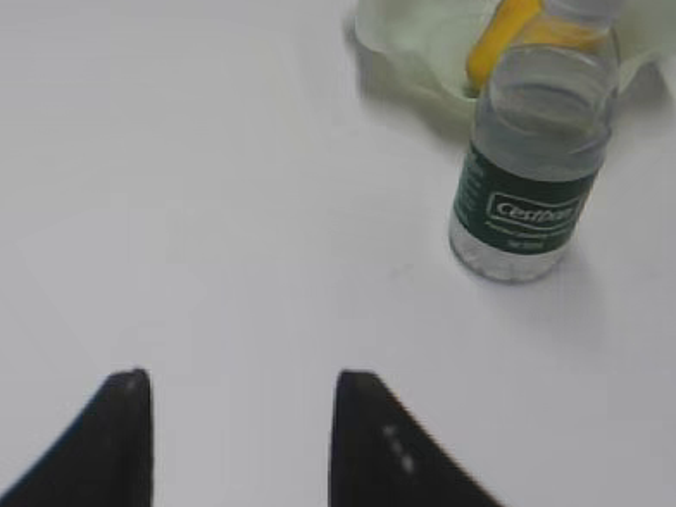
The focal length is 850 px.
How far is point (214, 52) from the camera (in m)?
0.583
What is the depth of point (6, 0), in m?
0.629
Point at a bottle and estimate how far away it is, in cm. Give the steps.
Pixel: (544, 106)
Opposite edges: (481, 98), (610, 129)
Size in pixels = √((610 − 481)² + (129 − 98)²) = 133 px
Real size ≈ 5.6 cm
Depth = focal length × real size / size in pixels = 850 × 5.6 / 133 = 35.8 cm
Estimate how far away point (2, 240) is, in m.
0.469
